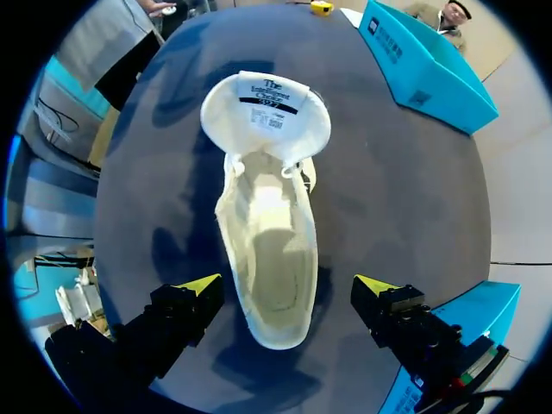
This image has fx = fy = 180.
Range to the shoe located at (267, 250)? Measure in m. 0.222 metres.
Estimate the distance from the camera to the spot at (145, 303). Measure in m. 0.209 metres.
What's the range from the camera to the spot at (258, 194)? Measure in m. 0.218 metres.
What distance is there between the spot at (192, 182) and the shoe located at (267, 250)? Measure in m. 0.148 metres.
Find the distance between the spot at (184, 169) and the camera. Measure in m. 0.240 metres.
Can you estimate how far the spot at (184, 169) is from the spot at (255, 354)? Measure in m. 0.302 metres.
